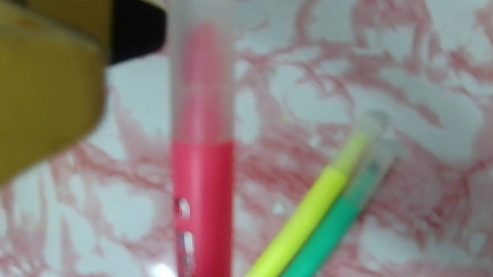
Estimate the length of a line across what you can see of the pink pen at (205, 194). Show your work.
Actual size ≈ 1.3 cm
Edges: (173, 194), (232, 194)
Size in the image = 232 - 173 = 59 px
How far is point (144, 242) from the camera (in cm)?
23.5
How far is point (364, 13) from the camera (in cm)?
19.5
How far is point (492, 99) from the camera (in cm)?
14.6
